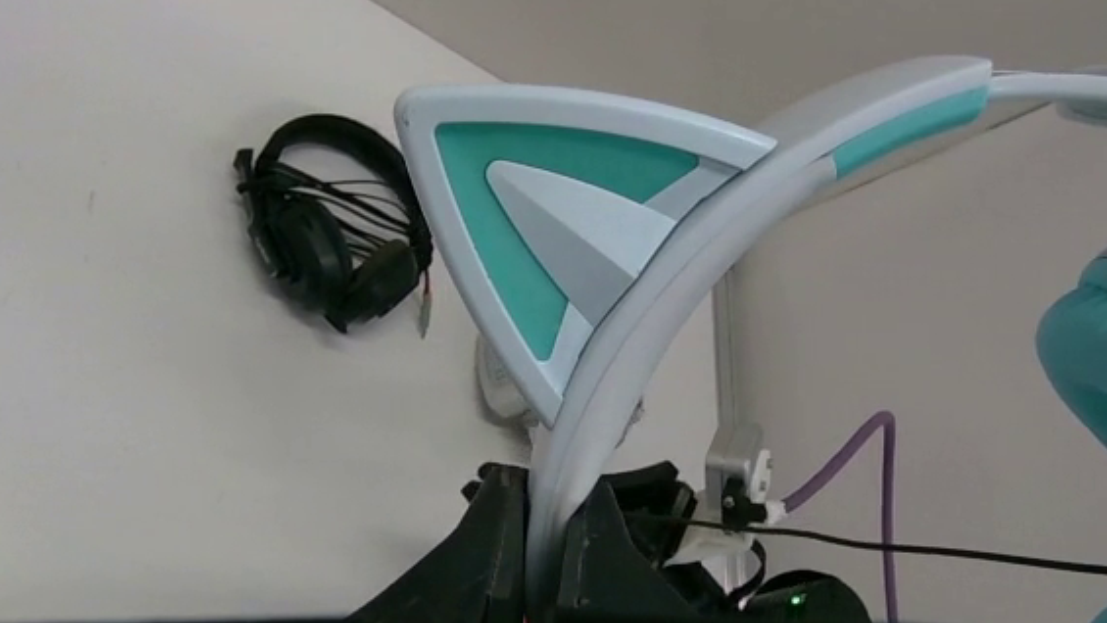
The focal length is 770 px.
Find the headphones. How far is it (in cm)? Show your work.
Location: (347, 263)
Edges: (298, 118), (371, 319)
Apparent span = √((371 - 298)² + (319 - 118)²) = 214 px
Physical span ≈ 18.1 cm
Depth = focal length · physical span / apparent span = 770 · 18.1 / 214 = 65.1 cm
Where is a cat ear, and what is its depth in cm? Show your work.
Location: (553, 191)
Edges: (415, 89), (642, 269)
Apparent span = √((642 - 415)² + (269 - 89)²) = 290 px
Physical span ≈ 4.1 cm
Depth = focal length · physical span / apparent span = 770 · 4.1 / 290 = 10.9 cm
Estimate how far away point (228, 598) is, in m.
0.548
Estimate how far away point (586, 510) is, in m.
0.120
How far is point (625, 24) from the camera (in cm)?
78.6
